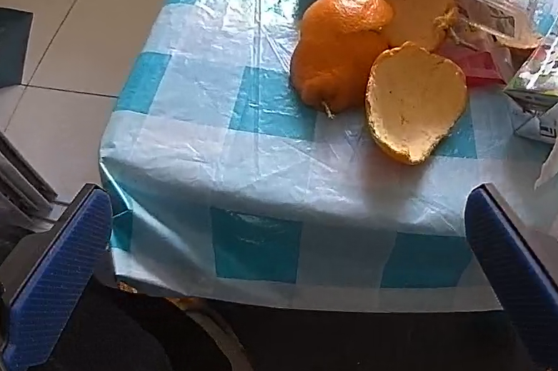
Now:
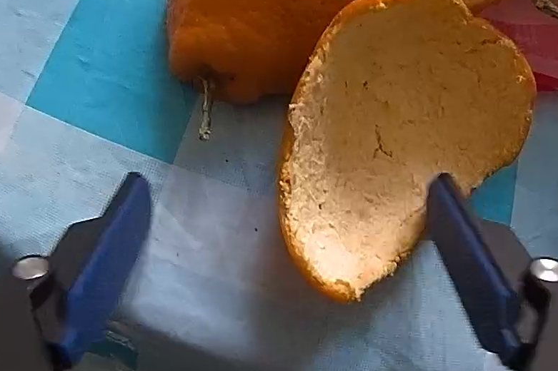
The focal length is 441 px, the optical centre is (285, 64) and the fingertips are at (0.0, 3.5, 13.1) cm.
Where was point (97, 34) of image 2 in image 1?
[257, 94]
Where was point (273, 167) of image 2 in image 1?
[361, 129]
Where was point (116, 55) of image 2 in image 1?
[271, 101]
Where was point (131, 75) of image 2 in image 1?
[281, 108]
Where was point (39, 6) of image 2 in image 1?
[218, 84]
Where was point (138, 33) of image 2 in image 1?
[278, 90]
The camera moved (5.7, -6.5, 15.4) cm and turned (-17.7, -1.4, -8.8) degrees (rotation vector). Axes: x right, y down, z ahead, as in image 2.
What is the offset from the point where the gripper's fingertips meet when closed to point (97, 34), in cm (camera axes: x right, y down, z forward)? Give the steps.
Same point in image 1: (257, 94)
Lens distortion: large, but it has little effect on this depth
Without the rotation = (257, 94) rotated by (17.7, 1.4, 8.8) degrees = (274, -48)
Disparity in x = 274 - 97 = 177 px
Pixels from centre = 274 - 285 = -11 px
Depth = (focal length × move right - pixels from centre × move ahead) / disparity = (441 × 5.7 - (-11) × 15.4) / 177 = (2513.7 - (-169.4)) / 177 = 2683.1 / 177 = 15.2 cm
Right of the camera ≈ -6.9 cm
Down from the camera ≈ -1.1 cm
Offset = (right, down, depth) - fingertips = (-6.9, -1.1, 15.2) - (0.0, 3.5, 13.1) = (-6.9, -4.6, 2.1) cm
Between the fingers? no
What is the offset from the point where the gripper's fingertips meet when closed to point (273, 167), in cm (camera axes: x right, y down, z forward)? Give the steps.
Same point in image 1: (361, 129)
Lens distortion: small
Without the rotation = (361, 129) rotated by (17.7, 1.4, 8.8) degrees = (372, 4)
Disparity in y = 4 - 167 = -163 px
Pixels from centre = 4 - 64 = -60 px
Depth = (focal length × move down - pixels from centre × move ahead) / disparity = (441 × (-6.5) - (-60) × 15.4) / (-163) = (-2866.5 - (-924)) / (-163) = -1942.5 / (-163) = 11.9 cm
Right of the camera = (x - centre x) × depth / focal length = (273 - 285) × 11.9 / 441 = -0.3 cm
Down from the camera = (y - centre y) × depth / focal length = (167 - 64) × 11.9 / 441 = 2.8 cm
Offset = (right, down, depth) - fingertips = (-0.3, 2.8, 11.9) - (0.0, 3.5, 13.1) = (-0.3, -0.7, -1.2) cm
Between the fingers? yes
